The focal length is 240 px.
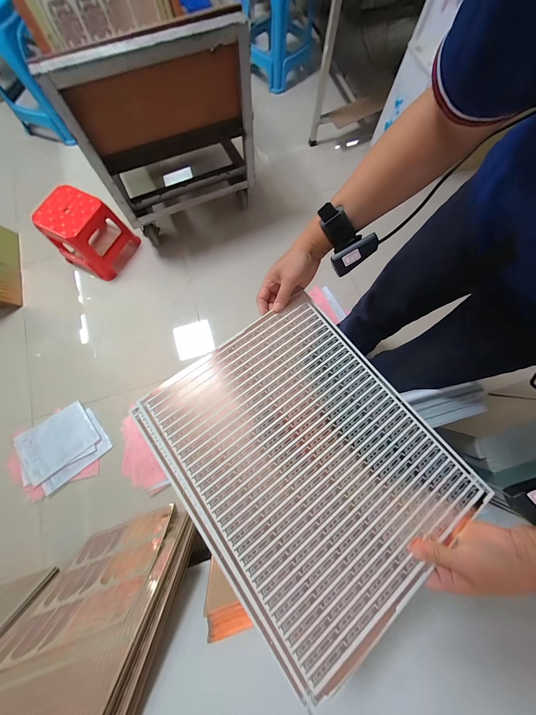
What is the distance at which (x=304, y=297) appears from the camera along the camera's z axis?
0.408 metres

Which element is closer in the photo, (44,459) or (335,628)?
(335,628)

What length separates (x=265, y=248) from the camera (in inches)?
60.56

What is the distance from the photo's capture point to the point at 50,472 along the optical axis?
3.215ft

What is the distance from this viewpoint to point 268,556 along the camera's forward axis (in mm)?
286

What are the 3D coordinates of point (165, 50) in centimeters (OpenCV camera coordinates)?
(-28.4, -84.6, 64.8)

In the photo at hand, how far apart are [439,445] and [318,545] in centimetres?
21.5

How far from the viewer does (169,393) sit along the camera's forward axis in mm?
351

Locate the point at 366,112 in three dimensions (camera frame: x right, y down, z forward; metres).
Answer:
(0.568, -1.410, 1.356)

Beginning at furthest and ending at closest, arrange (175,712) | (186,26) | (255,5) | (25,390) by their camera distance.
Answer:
(25,390), (255,5), (186,26), (175,712)

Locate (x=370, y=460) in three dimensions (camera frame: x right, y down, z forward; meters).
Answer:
(0.143, 0.143, 0.327)

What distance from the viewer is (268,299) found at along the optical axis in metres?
0.407

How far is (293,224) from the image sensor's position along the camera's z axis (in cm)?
145.2

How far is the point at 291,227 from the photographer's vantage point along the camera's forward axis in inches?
58.01

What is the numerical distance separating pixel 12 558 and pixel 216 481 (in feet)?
4.289

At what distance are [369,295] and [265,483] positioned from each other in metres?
0.548

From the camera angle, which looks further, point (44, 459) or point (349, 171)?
point (349, 171)

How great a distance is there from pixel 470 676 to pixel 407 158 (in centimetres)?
67.3

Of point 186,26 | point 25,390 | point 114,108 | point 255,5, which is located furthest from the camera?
point 25,390

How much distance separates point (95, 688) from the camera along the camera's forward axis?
0.435 metres

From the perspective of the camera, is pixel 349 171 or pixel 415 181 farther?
pixel 349 171

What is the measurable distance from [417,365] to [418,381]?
0.143 ft

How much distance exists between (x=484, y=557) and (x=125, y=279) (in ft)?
5.100
